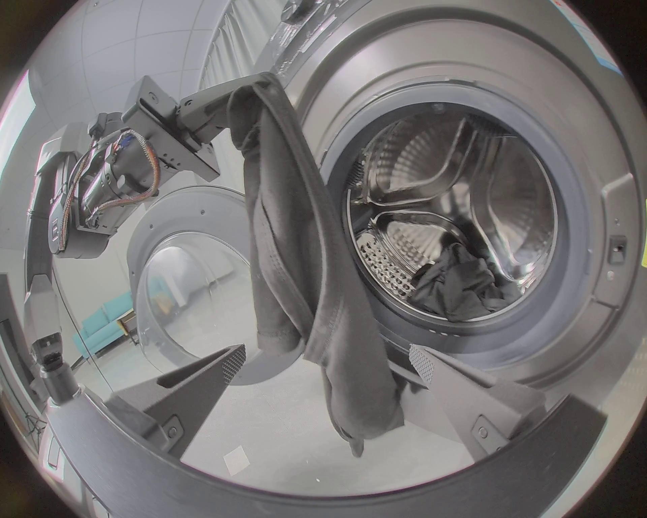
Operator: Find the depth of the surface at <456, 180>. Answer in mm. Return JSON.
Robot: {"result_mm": 308}
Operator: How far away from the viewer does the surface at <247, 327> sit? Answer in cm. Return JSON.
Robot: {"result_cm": 31.2}
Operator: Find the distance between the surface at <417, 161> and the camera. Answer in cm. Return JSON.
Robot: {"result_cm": 35.9}
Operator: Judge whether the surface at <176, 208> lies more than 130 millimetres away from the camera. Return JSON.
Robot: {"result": true}
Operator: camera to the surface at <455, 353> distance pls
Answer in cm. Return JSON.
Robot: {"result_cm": 17.8}
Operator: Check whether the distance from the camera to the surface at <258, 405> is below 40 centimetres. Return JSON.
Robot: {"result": false}
